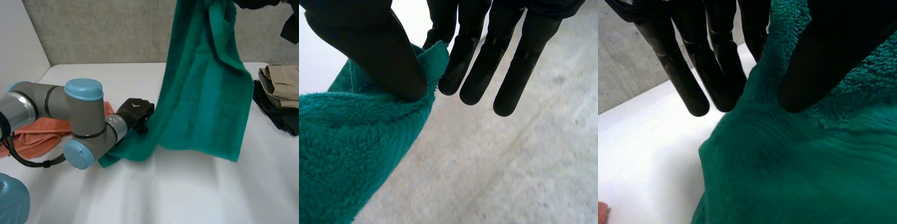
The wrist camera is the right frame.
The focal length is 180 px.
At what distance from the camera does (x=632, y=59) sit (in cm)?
48.0

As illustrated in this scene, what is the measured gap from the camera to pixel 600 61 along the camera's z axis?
0.44 meters

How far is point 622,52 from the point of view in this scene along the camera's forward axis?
0.46 meters

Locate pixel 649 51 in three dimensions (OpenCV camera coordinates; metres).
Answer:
(-0.269, -0.170, 0.501)

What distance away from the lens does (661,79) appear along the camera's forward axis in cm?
53.8

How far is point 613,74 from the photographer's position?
0.47 meters

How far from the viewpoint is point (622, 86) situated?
1.594 ft

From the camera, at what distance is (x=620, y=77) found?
18.80 inches

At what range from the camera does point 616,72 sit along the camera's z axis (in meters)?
0.47

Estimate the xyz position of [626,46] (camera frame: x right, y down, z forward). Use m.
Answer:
(-0.307, -0.171, 0.462)

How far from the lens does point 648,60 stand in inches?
19.92

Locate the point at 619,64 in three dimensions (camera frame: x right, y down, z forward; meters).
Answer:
(-0.330, -0.127, 0.467)
